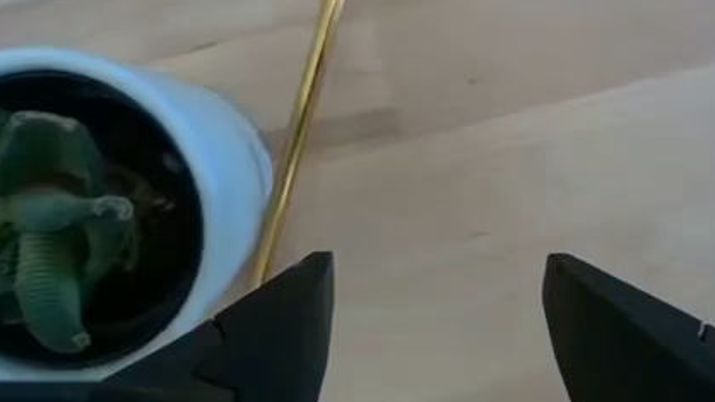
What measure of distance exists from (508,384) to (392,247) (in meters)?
0.067

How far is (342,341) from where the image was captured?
0.650 ft

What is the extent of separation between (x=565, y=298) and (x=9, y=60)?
11.8 cm

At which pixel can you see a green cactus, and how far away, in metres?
(24,201), 0.108 metres

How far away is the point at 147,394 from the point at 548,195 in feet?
0.558

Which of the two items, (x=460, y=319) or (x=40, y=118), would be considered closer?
(x=40, y=118)

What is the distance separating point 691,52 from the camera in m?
0.183

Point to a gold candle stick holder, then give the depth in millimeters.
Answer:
[317, 57], 184 millimeters

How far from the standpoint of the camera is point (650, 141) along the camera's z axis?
18.8cm

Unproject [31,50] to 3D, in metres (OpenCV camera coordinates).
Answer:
(-0.067, -0.031, 0.116)

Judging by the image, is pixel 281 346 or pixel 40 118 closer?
pixel 281 346

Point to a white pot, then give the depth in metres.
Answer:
(202,142), 0.121 metres

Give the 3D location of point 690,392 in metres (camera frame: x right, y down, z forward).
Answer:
(0.038, 0.022, 0.061)

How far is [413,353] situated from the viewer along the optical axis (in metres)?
0.199

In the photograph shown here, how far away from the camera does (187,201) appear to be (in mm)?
125

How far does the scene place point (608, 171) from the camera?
18.9 centimetres

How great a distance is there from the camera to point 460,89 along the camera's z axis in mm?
185

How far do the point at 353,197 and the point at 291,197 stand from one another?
2.1cm

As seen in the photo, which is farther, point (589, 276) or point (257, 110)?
point (257, 110)

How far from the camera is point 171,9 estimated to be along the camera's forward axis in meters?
0.181
